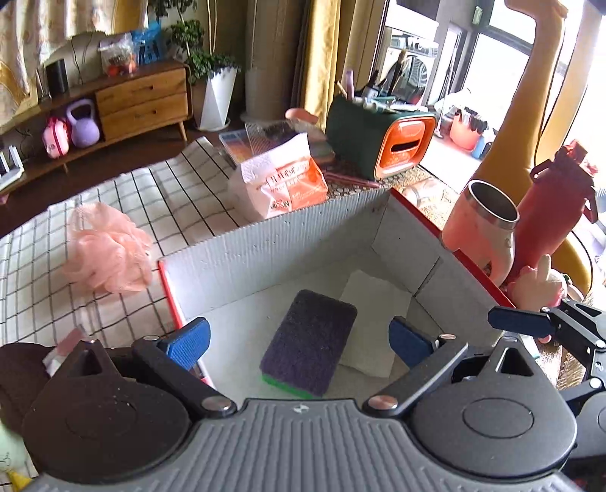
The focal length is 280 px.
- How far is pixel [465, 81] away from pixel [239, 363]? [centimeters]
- My estimate is 305.7 cm.
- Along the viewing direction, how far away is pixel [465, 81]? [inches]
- Roughly 81.7 in.
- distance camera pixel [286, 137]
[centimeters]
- Close to 47.9 cm.
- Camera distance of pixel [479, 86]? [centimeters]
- Looks like 199.6 cm.
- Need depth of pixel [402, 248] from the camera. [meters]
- Around 0.344 m.
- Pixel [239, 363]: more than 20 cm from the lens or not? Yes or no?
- Yes
